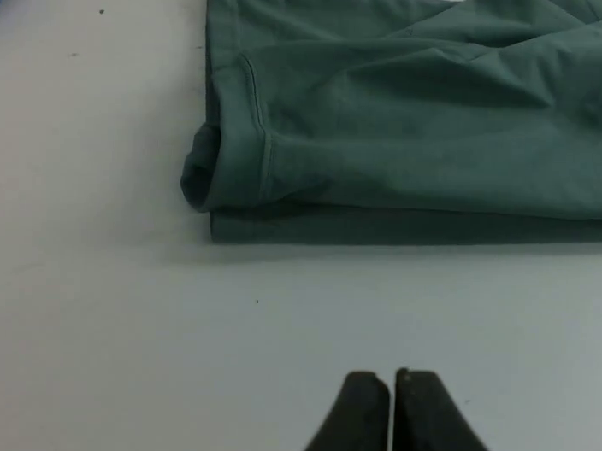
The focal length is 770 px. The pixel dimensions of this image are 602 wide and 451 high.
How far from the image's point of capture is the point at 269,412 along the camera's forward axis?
0.380 meters

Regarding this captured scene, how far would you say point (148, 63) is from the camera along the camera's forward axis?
0.519 m

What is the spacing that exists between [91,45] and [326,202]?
0.205 m

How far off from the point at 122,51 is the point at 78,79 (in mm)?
38

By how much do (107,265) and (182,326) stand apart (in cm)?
5.5

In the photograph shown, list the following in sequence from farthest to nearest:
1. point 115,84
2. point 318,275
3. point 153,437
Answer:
point 115,84 → point 318,275 → point 153,437

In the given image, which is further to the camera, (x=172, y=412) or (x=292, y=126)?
(x=292, y=126)

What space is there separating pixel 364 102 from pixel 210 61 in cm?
10.7

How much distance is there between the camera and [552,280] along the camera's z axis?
449 millimetres

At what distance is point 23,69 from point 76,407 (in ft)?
0.768

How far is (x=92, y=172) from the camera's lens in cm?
46.0

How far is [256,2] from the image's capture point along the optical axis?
55.3 centimetres

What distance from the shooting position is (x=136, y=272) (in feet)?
1.383

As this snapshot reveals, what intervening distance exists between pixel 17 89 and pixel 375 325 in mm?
264

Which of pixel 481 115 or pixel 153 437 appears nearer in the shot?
pixel 153 437

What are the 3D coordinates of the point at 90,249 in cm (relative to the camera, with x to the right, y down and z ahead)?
(-11.2, 1.3, 42.8)

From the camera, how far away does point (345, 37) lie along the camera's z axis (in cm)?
55.1

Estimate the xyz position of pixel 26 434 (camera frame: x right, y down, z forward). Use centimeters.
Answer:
(-12.3, 9.4, 36.3)

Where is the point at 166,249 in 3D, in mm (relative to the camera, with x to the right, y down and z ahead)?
(-73, 13, 432)

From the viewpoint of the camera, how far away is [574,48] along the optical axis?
0.509 meters

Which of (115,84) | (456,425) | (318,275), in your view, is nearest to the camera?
(456,425)

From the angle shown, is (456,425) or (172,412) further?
(172,412)

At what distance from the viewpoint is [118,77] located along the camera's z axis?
1.668 feet
